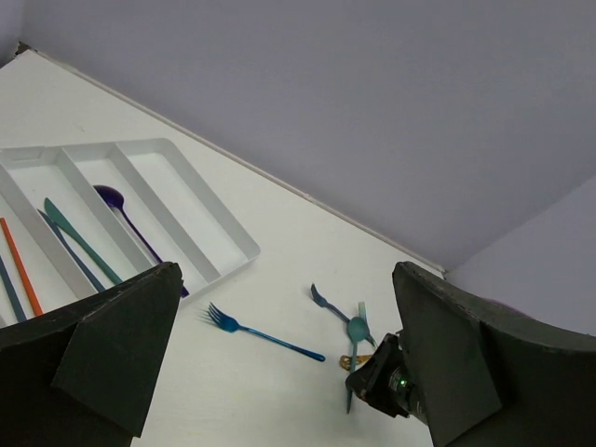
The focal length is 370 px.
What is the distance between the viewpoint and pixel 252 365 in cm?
48.5

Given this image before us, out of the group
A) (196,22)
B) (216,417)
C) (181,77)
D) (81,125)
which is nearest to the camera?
(216,417)

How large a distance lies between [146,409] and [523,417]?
106 millimetres

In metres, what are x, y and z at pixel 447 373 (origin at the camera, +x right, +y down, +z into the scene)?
(0.038, 0.038, 0.094)

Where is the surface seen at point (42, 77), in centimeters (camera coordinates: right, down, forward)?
(-41.4, -24.2, 57.7)

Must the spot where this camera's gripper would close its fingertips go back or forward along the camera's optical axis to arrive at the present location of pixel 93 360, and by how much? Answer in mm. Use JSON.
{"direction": "back", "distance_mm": 62}

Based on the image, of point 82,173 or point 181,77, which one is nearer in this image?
point 82,173

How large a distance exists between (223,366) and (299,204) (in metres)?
0.443

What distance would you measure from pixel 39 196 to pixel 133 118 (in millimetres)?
267

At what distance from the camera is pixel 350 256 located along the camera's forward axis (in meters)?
0.823

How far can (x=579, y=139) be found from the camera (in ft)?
2.707

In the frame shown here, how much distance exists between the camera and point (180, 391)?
1.329ft

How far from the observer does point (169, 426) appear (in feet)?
1.234

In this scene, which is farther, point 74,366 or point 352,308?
point 352,308

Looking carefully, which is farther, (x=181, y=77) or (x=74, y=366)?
(x=181, y=77)

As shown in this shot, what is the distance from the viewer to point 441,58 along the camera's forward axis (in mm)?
681

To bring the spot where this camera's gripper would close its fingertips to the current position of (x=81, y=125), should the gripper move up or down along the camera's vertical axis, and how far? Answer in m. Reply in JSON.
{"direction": "up", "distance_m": 0.178}

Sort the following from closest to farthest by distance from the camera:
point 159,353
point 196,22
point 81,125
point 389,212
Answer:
point 159,353, point 81,125, point 196,22, point 389,212

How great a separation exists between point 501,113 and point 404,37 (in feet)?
0.935

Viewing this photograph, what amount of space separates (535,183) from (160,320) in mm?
1026

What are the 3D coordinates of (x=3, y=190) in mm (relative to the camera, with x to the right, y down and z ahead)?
(-340, -44, 412)

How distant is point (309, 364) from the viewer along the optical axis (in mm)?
549

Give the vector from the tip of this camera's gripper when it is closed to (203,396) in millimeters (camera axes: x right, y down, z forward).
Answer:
(-106, 177, 268)

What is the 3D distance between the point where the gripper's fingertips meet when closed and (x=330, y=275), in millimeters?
587

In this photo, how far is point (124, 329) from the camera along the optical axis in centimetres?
10.2

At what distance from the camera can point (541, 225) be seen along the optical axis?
3.158 ft

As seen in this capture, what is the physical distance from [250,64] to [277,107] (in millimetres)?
97
